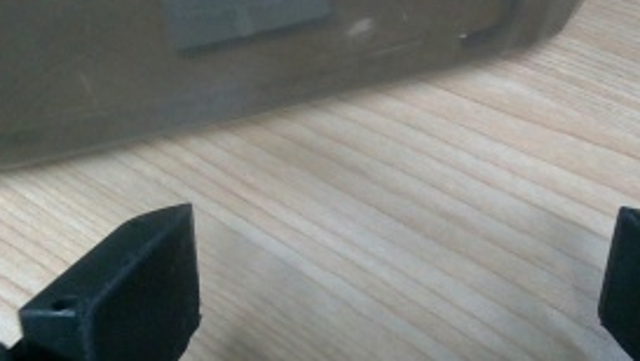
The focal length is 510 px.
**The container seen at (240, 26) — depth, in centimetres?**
11.5

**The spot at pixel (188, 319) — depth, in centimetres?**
8.6

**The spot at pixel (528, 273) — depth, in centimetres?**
11.2

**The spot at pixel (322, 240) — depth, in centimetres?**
12.2

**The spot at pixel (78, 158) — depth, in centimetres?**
14.2

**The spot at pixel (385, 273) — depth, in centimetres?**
11.6

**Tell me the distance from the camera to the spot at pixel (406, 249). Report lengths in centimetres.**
11.9

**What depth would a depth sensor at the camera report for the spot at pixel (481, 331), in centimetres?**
10.6

